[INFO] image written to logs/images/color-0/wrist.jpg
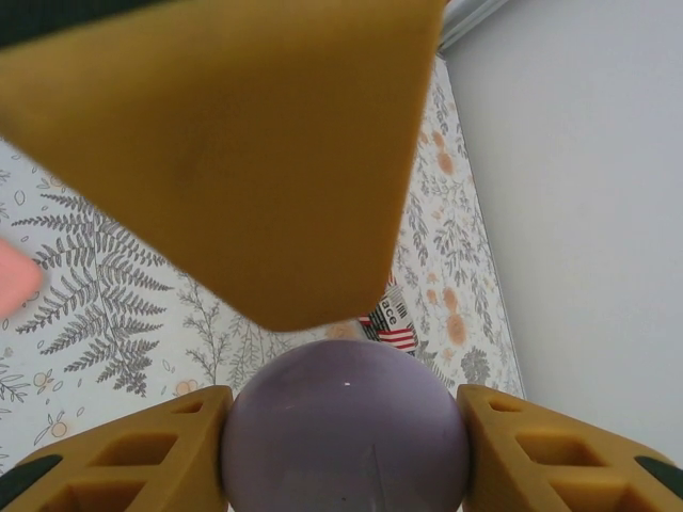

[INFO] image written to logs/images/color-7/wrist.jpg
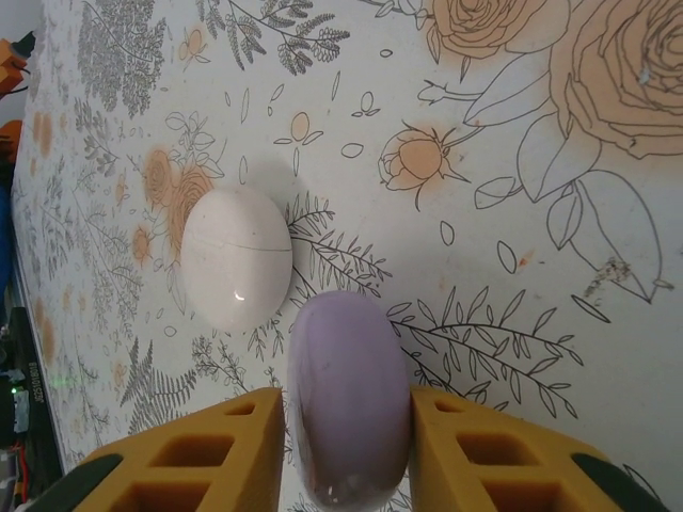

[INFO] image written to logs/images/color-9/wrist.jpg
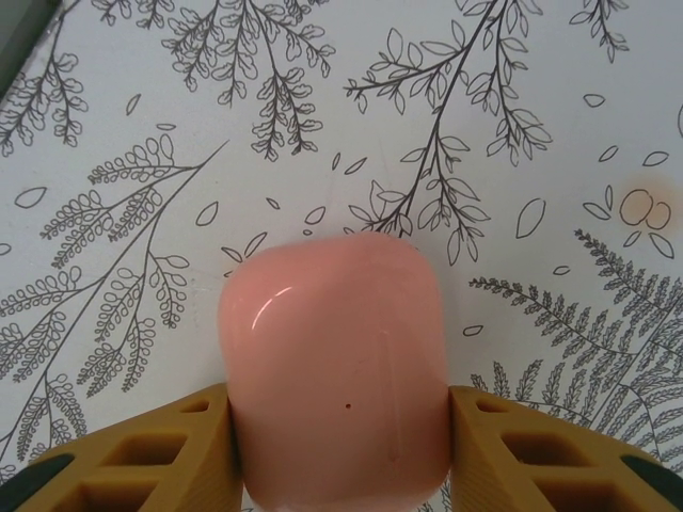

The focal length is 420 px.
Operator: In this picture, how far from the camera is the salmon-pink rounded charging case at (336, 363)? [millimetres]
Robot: 77
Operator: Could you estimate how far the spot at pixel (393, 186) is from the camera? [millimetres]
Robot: 95
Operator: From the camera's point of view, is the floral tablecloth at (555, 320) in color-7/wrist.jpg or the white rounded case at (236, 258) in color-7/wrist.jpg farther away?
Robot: white rounded case
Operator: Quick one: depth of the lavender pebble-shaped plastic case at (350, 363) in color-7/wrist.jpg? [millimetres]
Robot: 87
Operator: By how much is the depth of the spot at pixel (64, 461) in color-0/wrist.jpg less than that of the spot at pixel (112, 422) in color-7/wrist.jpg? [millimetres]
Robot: 190
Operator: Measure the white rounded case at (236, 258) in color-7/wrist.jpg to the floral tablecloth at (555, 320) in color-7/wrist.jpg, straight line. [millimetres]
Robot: 88
